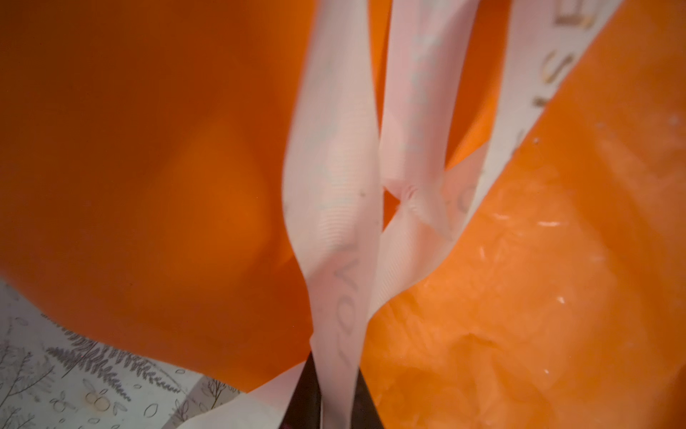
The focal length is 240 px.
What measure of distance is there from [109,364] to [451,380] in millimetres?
174

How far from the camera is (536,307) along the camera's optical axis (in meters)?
0.095

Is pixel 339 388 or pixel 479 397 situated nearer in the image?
pixel 339 388

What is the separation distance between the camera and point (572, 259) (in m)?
0.088

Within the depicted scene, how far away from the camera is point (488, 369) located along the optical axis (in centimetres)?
10.0

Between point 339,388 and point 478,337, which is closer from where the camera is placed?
point 339,388

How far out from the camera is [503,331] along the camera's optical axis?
3.84 inches

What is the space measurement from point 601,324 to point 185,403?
200 millimetres

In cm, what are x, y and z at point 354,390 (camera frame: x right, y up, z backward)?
(0.6, -4.5, -7.0)

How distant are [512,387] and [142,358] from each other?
0.181m

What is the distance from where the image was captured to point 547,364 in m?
0.100

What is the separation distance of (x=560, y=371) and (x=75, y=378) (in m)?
0.240

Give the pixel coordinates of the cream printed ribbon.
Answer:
[334,208]

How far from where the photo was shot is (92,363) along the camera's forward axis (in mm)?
130

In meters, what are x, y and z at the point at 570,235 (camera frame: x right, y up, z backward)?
(0.085, -0.004, -0.085)

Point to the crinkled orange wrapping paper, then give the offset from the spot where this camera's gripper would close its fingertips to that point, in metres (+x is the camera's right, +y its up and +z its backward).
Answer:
[520, 297], offset (0.074, 0.024, 0.000)

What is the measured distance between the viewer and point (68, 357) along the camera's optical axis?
129 mm

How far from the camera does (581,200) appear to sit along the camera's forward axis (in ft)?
0.269
